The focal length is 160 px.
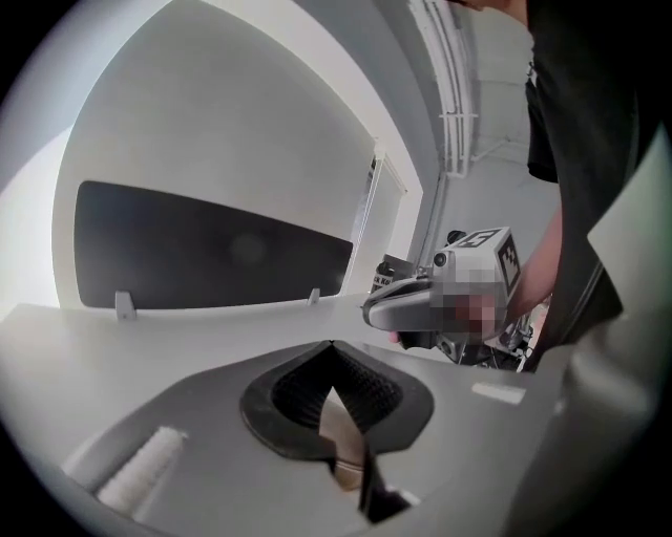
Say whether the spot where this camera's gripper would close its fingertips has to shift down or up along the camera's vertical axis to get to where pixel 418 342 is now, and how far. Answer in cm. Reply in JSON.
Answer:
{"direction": "down", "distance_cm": 4.1}

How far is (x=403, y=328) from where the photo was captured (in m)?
0.13

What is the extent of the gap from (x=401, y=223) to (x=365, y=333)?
5.060ft

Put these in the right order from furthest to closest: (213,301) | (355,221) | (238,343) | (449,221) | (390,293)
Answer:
(449,221)
(355,221)
(213,301)
(238,343)
(390,293)

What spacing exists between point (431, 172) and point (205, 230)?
2.57 metres

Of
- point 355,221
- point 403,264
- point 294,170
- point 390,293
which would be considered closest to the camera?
point 390,293

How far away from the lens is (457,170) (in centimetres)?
231.2

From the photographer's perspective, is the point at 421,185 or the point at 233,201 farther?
the point at 421,185

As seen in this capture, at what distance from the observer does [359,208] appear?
1024 mm

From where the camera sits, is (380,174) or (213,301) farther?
(380,174)

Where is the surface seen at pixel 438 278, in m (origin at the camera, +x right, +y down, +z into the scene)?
(0.123, 0.014, 0.170)

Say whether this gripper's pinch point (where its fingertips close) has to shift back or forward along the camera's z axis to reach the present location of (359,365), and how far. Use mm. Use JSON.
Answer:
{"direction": "back", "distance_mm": 33}

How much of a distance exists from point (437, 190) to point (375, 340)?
3172mm

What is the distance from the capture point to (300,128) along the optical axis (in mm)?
526

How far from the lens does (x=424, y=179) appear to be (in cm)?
160.7

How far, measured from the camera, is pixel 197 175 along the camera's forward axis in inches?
13.17

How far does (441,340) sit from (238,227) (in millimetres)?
415

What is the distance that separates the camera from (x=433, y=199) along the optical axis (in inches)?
93.64

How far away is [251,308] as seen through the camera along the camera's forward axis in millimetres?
403

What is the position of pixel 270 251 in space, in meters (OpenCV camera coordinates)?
(-0.167, -0.040, 0.394)

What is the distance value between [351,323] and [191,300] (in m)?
0.45

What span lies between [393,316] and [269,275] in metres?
0.36

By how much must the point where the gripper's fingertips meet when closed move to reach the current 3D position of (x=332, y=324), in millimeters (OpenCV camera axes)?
(-15, 123, 354)

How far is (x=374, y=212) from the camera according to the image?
1228mm

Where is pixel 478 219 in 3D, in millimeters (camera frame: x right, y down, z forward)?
(2711, -889, 2337)

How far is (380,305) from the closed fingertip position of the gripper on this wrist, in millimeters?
46
